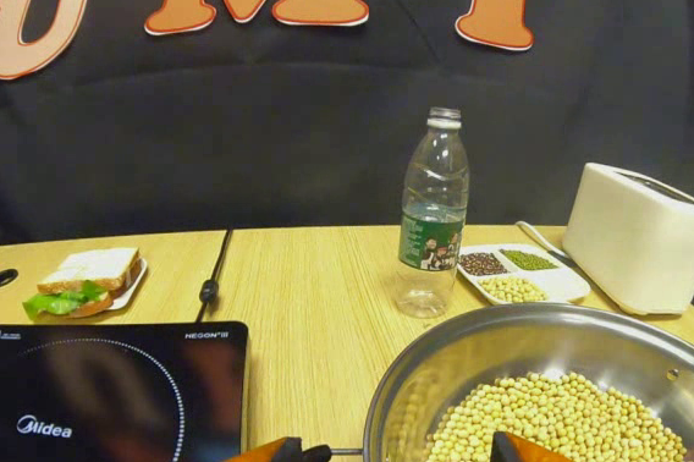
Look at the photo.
depth of the plate located at (560, 281)
[cm] Reply in plain English.
Looks like 46.8 centimetres.
depth of the white toaster
[cm] Reply in plain English.
Looks like 39.4 centimetres.
depth of the black induction cooktop
[cm] Reply in plain English.
Looks like 18.9 centimetres.
depth of the plastic bottle
[cm] Reply in plain English.
Looks like 35.4 centimetres.
Planning a pinch grasp on the plastic bottle: how wide is it (cm)? Reply in plain English.
The plastic bottle: about 5.9 centimetres.
